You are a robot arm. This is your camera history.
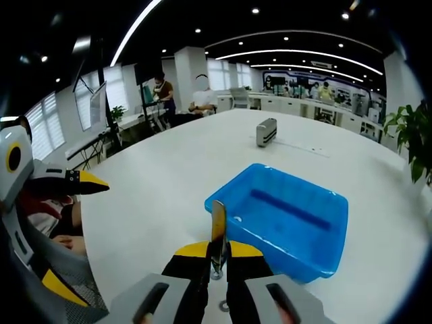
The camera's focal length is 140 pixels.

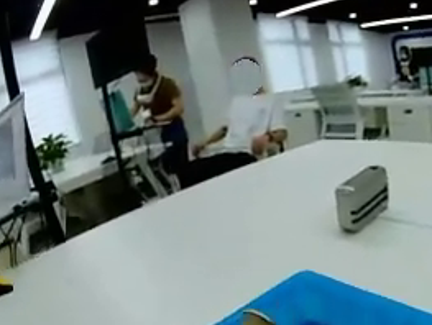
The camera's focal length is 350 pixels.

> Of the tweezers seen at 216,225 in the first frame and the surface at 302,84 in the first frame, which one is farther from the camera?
The surface at 302,84 in the first frame is farther.
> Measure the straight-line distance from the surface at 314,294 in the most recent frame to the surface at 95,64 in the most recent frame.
About 202 cm, straight-line.
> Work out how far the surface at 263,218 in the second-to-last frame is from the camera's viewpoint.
Roughly 20 cm from the viewpoint.
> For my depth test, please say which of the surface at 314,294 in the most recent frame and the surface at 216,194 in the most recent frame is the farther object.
The surface at 216,194 in the most recent frame is the more distant one.
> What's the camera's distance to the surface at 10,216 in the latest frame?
That's 68 cm.
